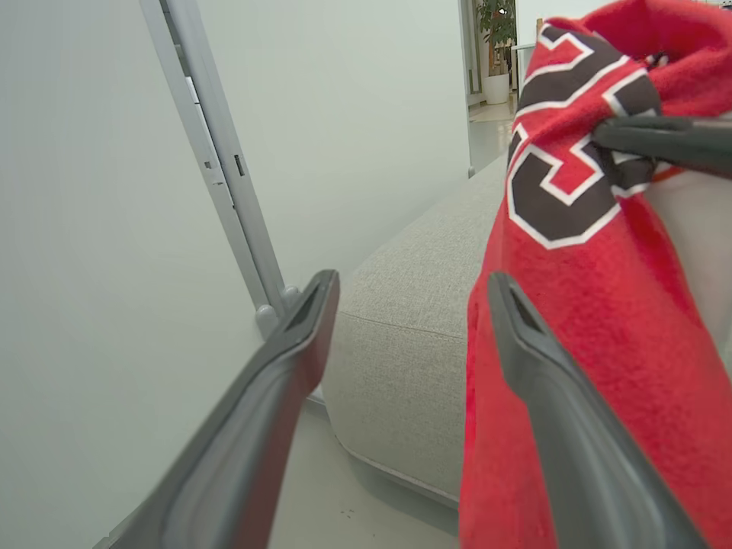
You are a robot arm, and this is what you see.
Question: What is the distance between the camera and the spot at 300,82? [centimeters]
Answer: 70.8

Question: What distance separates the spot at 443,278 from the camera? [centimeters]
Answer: 42.7

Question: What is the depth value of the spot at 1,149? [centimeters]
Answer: 40.7

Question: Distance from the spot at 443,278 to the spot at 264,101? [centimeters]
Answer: 46.2

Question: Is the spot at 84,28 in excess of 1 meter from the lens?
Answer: no

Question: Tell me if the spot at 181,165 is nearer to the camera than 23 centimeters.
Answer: no

